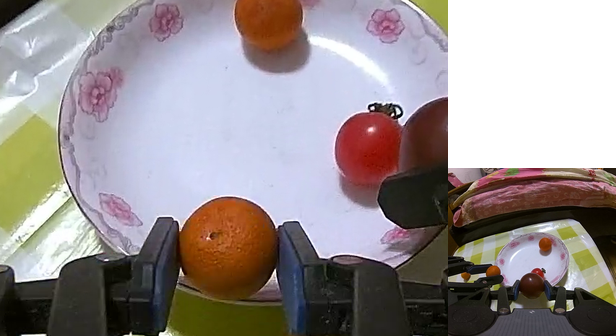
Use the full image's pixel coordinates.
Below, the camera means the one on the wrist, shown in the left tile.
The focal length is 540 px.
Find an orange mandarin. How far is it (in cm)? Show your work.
Location: (228, 245)
Endpoints: (227, 196), (227, 298)
Apparent size = 298 - 196 = 102 px
Actual size ≈ 2.9 cm
Depth = focal length * actual size / apparent size = 540 * 2.9 / 102 = 15.4 cm
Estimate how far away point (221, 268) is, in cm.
13.9
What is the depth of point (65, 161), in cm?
21.6
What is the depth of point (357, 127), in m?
0.218
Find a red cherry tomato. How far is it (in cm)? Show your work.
Location: (367, 148)
Endpoints: (363, 191), (371, 111)
Apparent size = sqrt((371 - 363)^2 + (191 - 111)^2) = 80 px
Actual size ≈ 3.3 cm
Depth = focal length * actual size / apparent size = 540 * 3.3 / 80 = 22.3 cm
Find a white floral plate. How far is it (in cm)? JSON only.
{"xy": [109, 110], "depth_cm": 25.3}
